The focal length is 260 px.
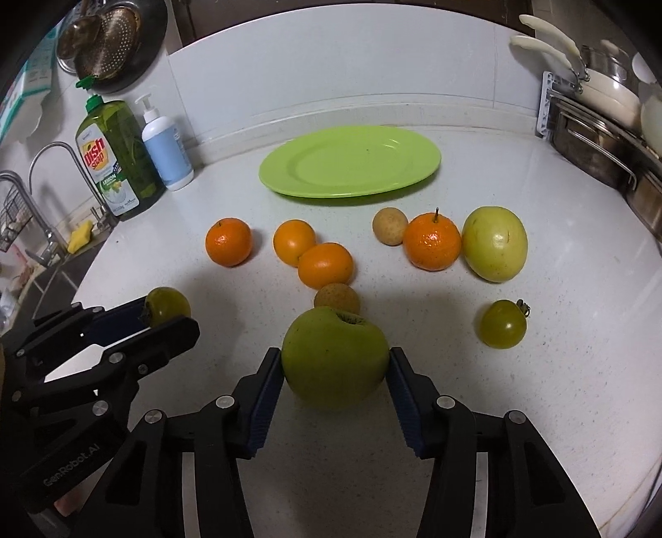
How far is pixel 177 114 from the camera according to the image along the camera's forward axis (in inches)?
12.73

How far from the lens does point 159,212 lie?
31.9 cm

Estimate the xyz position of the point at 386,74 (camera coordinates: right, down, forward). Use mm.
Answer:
(88, -359, 320)

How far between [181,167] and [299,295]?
1.142 feet

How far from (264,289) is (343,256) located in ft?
0.217

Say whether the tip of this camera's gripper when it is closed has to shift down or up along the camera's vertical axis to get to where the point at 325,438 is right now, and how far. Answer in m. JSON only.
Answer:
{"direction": "down", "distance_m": 0.042}

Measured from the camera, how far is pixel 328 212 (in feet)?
0.766

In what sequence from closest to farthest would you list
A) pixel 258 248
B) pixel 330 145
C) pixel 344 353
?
pixel 344 353
pixel 258 248
pixel 330 145

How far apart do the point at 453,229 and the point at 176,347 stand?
0.175m

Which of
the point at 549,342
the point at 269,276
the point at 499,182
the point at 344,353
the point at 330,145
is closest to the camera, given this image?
the point at 344,353

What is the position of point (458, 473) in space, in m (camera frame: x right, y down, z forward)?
(0.031, 0.047, 0.045)

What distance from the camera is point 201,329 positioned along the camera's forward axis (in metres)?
0.169

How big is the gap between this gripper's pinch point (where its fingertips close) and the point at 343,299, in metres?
0.032

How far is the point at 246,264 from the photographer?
20.5 centimetres

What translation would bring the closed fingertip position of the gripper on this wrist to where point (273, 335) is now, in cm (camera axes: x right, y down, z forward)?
(-4.0, -0.4, 2.9)

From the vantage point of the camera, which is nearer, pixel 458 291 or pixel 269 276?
pixel 458 291

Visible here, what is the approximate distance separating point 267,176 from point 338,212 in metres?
0.105

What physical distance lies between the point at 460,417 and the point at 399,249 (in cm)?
14.3

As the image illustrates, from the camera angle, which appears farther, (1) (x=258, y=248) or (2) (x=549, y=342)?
(1) (x=258, y=248)

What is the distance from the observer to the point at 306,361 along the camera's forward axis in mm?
99

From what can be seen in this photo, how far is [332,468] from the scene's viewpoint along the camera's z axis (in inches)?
4.07

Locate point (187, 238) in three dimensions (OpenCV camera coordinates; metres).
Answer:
(-0.166, -0.052, 0.250)

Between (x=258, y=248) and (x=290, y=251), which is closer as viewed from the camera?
(x=290, y=251)

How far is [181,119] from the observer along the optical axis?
0.335m

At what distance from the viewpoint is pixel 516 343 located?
0.378ft

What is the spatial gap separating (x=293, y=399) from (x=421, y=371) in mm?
73

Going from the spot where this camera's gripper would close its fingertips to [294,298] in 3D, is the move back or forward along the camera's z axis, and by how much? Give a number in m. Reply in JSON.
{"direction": "forward", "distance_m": 0.045}
